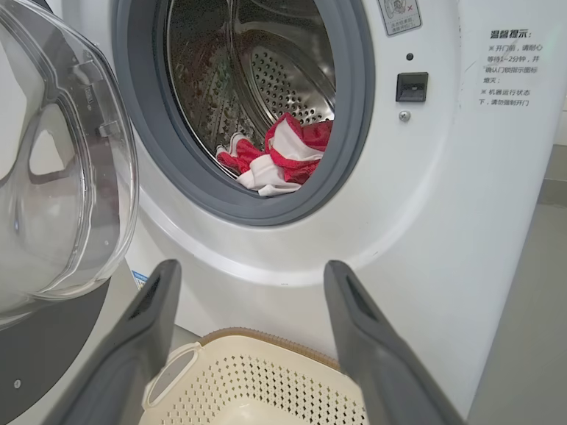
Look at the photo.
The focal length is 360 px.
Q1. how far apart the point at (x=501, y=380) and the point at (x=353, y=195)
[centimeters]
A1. Roughly 43.2 centimeters in a straight line.

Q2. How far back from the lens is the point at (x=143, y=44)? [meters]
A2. About 0.441 meters.

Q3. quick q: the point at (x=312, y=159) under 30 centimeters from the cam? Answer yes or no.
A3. no

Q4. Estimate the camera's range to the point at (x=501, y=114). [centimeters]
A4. The depth is 25.7 centimeters.

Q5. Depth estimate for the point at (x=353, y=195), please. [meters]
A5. Depth: 0.370 meters.

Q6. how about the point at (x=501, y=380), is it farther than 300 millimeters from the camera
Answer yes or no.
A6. yes

